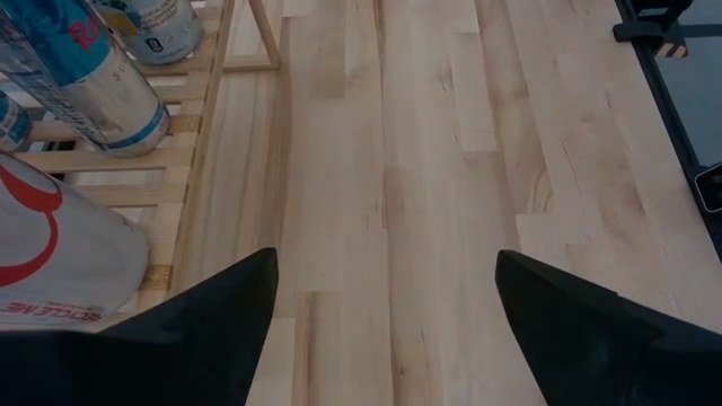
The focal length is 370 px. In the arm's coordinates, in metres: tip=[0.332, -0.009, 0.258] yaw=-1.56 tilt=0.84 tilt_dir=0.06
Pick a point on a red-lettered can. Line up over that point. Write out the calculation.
Red-lettered can: pixel (73, 248)
Where the gripper would land: (391, 357)
Offset right in the image: about -0.136 m
Offset up in the image: about 0.021 m
Image right, in the arm's axes = (cos(yaw), sin(yaw)) = (cos(-1.56), sin(-1.56)) = (0.011, -1.000)
Image up, in the arm's axes = (-sin(yaw), cos(yaw)) = (1.000, 0.011)
Move = offset right * image right + offset up * image up = -0.136 * (0.011, -1.000) + 0.021 * (1.000, 0.011) = (0.020, 0.136) m
New position = tip + move = (0.332, -0.009) + (0.020, 0.136) = (0.352, 0.127) m
Distance to move = sqrt(0.020^2 + 0.136^2) = 0.137 m
Lined up to begin with (within 0.02 m)? 0.137 >= 0.02, so no
